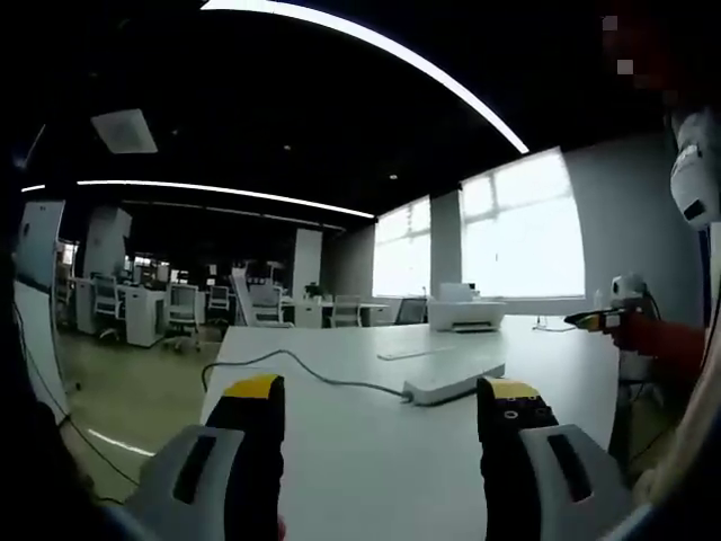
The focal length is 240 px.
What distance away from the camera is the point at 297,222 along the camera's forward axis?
5.712 m

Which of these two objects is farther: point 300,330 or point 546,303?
point 546,303

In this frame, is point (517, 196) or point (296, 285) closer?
point (517, 196)

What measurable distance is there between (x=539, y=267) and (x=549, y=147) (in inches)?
60.98

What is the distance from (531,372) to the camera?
1.459 ft

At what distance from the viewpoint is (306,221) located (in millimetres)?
5574

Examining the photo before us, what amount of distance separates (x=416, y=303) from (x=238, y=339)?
2603mm

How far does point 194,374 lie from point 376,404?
8.157 ft

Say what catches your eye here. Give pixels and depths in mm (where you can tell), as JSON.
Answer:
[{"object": "white box-shaped printer", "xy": [464, 313], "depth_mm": 1189}, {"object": "thin dark cable", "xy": [327, 381]}, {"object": "long flat white power strip", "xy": [454, 388], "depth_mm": 350}, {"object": "red sleeve", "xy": [665, 344]}]

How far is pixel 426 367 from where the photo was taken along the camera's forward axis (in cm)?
56.1

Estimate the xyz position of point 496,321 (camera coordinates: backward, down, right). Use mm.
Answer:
(-1193, 291, 673)

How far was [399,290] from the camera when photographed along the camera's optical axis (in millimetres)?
4461

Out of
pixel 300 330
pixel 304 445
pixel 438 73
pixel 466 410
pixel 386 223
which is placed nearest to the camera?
pixel 304 445

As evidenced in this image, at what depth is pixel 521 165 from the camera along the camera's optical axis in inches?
98.94

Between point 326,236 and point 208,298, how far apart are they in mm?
3830

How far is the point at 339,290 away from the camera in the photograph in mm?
6403

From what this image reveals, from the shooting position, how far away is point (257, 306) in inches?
110.45

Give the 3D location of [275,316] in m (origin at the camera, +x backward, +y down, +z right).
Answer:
(-2.924, 0.615, -1.362)
